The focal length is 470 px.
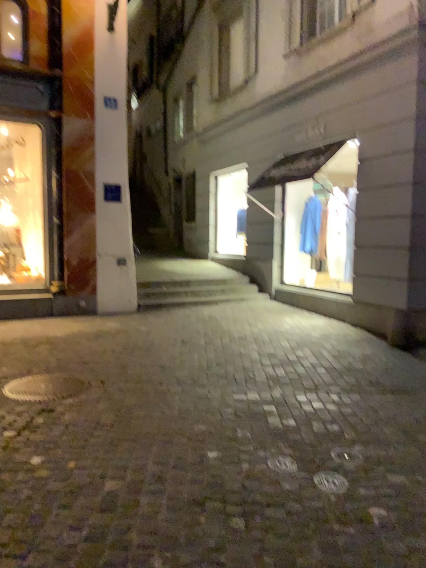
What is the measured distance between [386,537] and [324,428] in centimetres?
110

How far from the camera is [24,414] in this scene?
329 centimetres

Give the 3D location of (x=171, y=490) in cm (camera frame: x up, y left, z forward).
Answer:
(-107, 21, 238)

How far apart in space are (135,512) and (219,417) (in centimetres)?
118

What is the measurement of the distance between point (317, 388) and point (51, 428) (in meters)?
2.12

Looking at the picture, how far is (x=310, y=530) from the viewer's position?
6.84 feet

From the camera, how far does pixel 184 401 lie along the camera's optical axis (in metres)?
3.58

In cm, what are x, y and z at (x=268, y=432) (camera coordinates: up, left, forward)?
(-100, -37, 306)

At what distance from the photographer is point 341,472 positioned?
257cm

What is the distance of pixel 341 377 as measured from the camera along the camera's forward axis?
4.28m

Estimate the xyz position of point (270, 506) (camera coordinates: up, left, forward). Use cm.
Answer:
(-110, -28, 226)

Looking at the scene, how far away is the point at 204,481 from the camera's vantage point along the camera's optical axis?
2467mm

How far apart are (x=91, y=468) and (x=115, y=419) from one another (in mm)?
661

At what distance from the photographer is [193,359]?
4750 mm

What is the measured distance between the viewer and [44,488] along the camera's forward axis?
238cm

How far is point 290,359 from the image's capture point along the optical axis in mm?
4828
